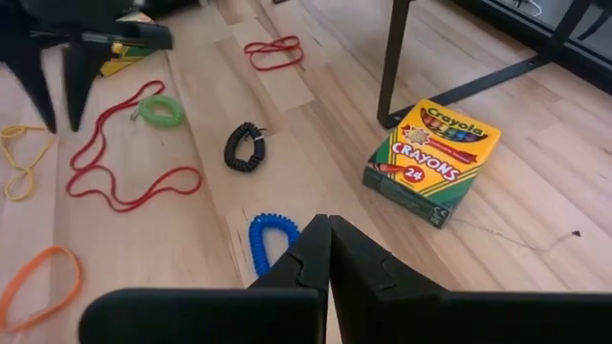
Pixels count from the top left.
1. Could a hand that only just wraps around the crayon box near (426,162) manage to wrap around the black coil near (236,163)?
Yes
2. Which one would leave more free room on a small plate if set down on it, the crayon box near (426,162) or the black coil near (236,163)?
The black coil
